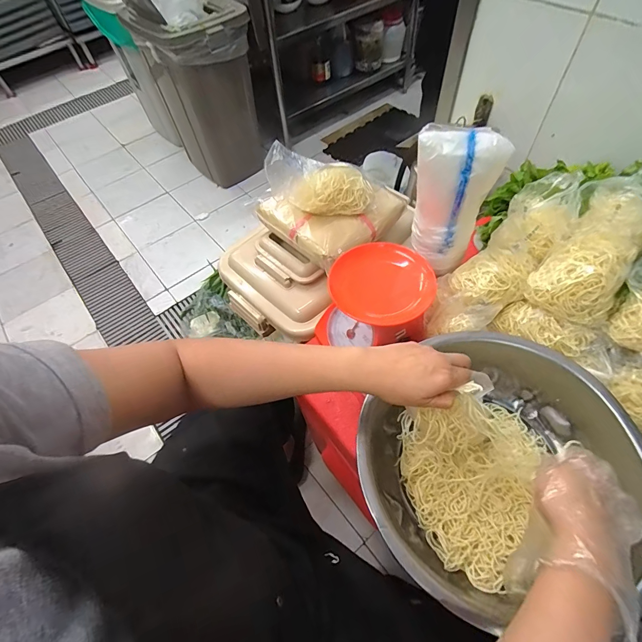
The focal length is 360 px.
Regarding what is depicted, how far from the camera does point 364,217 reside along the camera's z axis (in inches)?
27.99

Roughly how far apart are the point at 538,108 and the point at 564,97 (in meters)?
0.108

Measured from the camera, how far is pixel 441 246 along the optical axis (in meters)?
0.611

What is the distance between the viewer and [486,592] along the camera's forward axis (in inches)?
17.50

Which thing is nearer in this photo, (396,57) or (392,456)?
(392,456)

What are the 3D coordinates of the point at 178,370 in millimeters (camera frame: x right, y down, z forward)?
(-156, 54, 396)

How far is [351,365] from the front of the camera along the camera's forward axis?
424 mm

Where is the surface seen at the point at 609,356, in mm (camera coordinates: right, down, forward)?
(433, 53, 540)

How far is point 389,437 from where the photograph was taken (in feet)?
1.881

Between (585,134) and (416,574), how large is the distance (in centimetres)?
84.0

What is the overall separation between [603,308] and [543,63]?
0.571 m

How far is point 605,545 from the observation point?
1.088 ft

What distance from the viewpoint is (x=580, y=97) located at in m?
0.696

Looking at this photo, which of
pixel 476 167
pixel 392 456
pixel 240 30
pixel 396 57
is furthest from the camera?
pixel 396 57

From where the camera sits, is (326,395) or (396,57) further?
(396,57)

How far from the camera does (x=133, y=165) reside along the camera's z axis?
2244mm

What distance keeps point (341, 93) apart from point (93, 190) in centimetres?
157.5

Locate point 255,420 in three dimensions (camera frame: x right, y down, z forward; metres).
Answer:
(-0.117, 0.178, 0.645)

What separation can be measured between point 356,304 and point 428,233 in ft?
0.602

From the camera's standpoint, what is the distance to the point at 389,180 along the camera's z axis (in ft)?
3.909

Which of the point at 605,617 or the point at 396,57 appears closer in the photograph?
the point at 605,617

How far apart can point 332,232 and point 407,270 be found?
0.733ft

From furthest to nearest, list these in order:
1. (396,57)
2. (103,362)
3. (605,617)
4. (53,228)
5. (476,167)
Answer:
(396,57) > (53,228) > (476,167) > (103,362) > (605,617)
